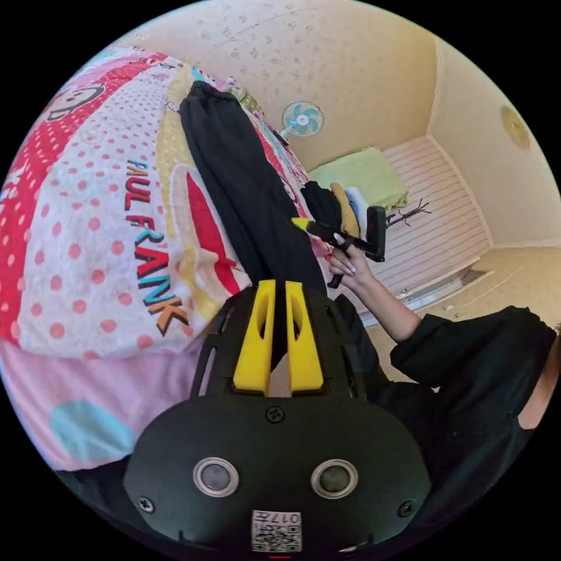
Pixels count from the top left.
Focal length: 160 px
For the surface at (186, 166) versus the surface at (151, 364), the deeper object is the surface at (186, 166).
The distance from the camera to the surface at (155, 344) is 9 cm.
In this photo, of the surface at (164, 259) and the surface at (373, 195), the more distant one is the surface at (373, 195).
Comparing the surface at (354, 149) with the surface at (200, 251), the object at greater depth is the surface at (354, 149).
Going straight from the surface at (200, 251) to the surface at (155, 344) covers 9 cm.
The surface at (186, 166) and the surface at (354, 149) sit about 243 cm from each other.
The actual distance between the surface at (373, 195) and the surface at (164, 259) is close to 228 cm.
